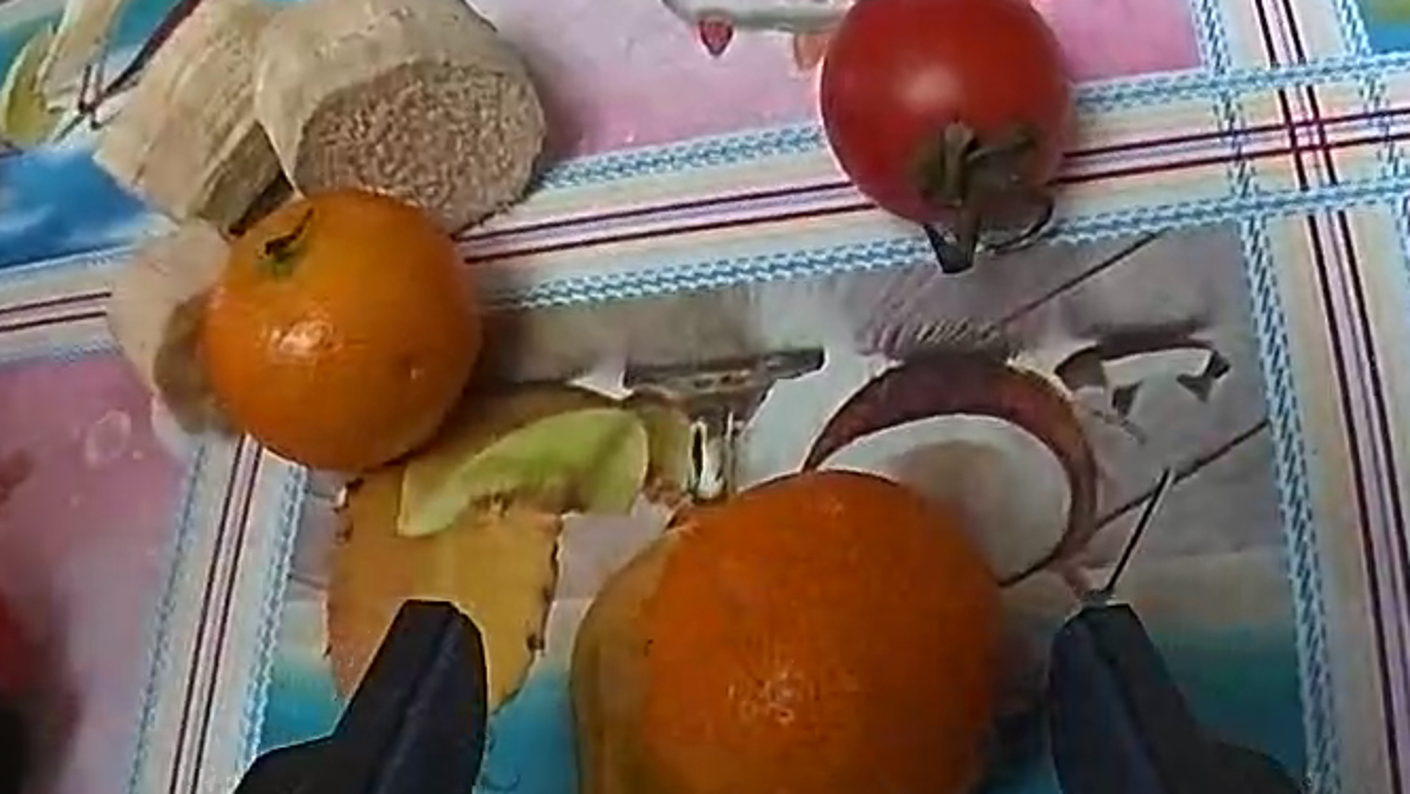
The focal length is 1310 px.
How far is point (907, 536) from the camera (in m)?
0.113
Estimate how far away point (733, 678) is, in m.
0.108
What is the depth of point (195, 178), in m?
0.182
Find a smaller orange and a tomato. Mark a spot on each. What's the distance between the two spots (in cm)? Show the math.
Smaller orange: pixel (344, 314), depth ≈ 14.5 cm
Tomato: pixel (943, 75), depth ≈ 14.0 cm
Offset across the image ≈ 7.3 cm
Depth offset = 14.5 − 14.0 = 0.5 cm
Straight-line distance = √(offset across the image² + depth offset²) = √(7.3² + 0.5²) = 7.3 cm
